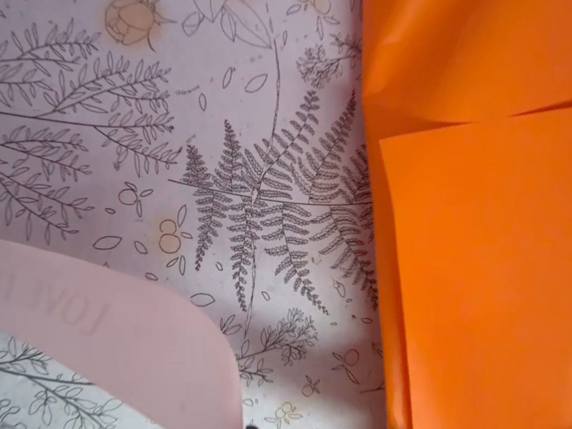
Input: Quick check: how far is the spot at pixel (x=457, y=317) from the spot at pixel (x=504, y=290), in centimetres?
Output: approx. 2.7 centimetres
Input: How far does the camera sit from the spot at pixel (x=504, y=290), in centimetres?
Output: approx. 17.7 centimetres
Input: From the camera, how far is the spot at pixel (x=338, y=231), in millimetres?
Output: approx. 183 millimetres
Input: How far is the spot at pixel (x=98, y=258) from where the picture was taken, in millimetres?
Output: approx. 135 millimetres
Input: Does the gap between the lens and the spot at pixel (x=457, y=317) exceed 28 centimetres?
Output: no
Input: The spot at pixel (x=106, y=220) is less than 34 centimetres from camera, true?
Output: yes
